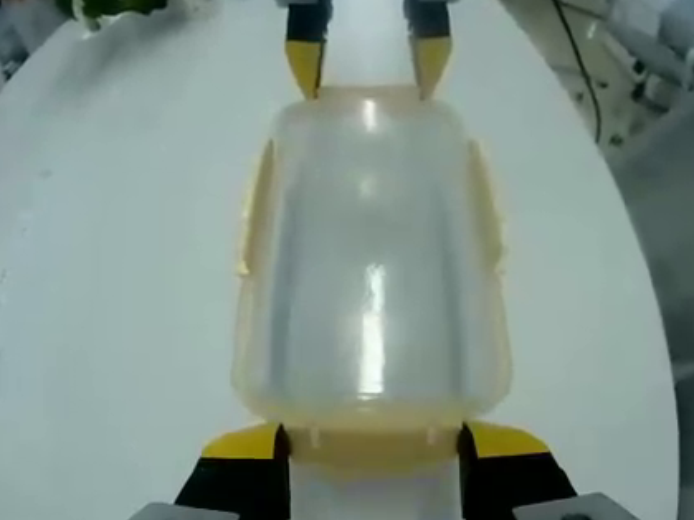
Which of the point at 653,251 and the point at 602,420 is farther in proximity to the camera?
the point at 653,251

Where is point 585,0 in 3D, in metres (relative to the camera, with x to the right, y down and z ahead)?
(2.186, -2.470, 2.020)

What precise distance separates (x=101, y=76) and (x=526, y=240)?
22.97 inches

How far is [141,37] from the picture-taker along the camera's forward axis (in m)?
0.43

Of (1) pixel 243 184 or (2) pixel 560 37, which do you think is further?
(2) pixel 560 37

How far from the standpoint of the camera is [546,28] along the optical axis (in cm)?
175.8

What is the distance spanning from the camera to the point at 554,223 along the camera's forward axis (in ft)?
0.76

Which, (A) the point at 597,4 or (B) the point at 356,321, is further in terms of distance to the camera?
(A) the point at 597,4

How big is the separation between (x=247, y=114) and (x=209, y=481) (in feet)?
0.98

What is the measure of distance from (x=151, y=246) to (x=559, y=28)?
281.0 centimetres

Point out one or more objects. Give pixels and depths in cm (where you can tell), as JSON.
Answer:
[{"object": "clear plastic food container", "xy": [369, 261]}, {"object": "yellow end latch", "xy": [372, 451], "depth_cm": 10.6}, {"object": "white round table", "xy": [80, 278], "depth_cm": 22.4}]

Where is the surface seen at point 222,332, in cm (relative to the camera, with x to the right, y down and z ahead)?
(-7.7, 4.4, 20.4)

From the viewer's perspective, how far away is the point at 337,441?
0.348 feet

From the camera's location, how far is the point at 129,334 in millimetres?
203

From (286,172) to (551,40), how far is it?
2.43 metres

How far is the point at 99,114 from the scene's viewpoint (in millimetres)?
325

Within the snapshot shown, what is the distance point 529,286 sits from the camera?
209 mm

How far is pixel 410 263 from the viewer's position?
191mm
